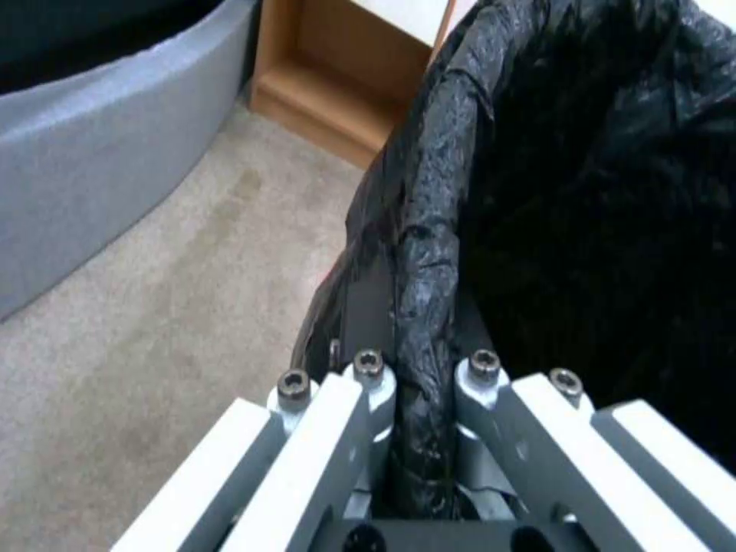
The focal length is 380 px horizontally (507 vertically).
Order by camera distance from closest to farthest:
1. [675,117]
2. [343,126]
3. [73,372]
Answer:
[675,117] < [73,372] < [343,126]

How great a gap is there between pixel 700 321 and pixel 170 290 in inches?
23.09

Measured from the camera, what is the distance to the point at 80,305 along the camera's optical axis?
19.08 inches

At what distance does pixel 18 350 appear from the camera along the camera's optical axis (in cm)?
42.6

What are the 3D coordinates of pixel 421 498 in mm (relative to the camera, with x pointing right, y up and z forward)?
(12, -38, 84)

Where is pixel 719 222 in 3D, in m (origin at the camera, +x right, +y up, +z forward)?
(0.168, 0.018, 0.178)

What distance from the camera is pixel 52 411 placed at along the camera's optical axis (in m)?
0.404

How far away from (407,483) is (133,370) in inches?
19.13

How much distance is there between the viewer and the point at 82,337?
18.19 inches

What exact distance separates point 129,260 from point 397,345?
1.927 ft

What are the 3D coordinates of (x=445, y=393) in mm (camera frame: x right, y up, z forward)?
(18, -21, 87)

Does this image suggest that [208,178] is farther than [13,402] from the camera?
Yes

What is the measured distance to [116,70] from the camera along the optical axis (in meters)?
0.495

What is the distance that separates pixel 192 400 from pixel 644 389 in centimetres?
46.3

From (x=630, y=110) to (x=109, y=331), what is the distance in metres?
0.561

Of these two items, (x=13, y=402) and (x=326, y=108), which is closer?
(x=13, y=402)

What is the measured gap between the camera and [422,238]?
0.320 ft

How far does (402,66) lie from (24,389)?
1.000 meters

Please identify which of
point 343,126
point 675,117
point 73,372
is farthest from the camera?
point 343,126

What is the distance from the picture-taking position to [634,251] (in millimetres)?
200

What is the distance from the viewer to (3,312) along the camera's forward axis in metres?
0.432

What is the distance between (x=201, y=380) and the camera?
1.603 ft
